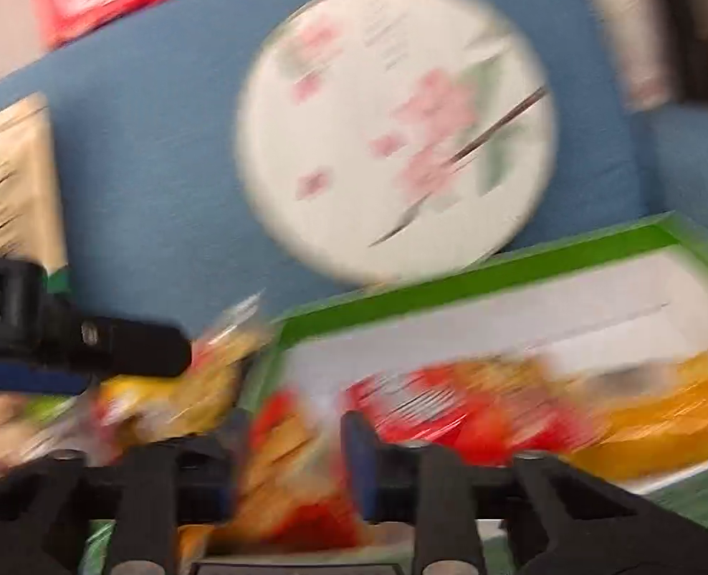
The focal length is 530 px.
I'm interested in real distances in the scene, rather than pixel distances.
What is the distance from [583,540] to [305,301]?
11.77 inches

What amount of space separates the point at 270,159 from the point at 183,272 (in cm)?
10.5

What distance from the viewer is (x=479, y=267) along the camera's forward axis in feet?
1.02

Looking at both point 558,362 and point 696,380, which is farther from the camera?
point 558,362

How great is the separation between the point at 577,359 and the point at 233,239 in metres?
0.24

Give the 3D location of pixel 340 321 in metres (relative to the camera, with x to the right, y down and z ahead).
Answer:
(-0.009, 0.021, 0.336)

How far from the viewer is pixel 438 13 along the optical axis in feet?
0.96

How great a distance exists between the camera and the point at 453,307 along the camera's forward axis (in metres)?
0.33

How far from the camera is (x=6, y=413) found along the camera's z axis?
332mm

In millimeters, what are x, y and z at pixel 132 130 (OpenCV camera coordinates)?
(-161, -117, 359)

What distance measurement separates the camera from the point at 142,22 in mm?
345

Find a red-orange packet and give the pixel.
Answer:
(295, 483)

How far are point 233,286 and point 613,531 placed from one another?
1.058ft

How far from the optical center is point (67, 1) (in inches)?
14.10

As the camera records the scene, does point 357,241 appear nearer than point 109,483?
No

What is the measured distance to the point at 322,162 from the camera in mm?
321

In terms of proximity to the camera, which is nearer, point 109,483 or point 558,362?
point 109,483

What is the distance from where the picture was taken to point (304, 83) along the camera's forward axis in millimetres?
314
